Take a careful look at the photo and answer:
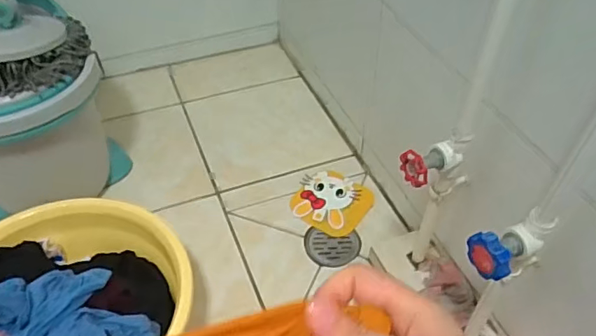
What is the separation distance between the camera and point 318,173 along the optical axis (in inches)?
43.58

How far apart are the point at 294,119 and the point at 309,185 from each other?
0.697 feet

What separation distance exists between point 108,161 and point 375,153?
54.1cm

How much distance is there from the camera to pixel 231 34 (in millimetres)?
1393

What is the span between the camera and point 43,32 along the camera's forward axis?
33.98 inches

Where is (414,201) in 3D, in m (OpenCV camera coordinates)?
(0.214, 0.061, 0.965)

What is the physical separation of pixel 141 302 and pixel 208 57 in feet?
2.560

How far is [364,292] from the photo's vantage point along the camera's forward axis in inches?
10.37

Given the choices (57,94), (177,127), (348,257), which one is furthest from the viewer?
(177,127)

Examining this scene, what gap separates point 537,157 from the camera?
24.04 inches

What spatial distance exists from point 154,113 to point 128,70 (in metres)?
0.136

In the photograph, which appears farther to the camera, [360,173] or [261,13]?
[261,13]

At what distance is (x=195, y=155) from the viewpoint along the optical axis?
1.154 metres

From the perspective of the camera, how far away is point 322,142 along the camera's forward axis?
117.0 centimetres

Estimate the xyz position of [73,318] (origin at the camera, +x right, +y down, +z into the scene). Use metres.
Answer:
(-0.305, 0.204, 0.714)

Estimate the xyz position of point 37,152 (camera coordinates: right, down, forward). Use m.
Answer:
(-0.491, -0.028, 0.992)

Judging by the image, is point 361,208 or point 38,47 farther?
point 361,208

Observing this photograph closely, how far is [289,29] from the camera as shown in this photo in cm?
137.8

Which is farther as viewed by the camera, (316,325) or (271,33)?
(271,33)

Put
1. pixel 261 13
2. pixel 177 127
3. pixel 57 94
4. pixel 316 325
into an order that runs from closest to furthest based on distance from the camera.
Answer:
pixel 316 325, pixel 57 94, pixel 177 127, pixel 261 13

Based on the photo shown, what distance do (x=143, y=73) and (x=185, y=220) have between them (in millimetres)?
520

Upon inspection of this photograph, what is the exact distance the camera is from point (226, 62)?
4.609 feet

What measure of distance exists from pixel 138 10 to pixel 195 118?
0.308 metres
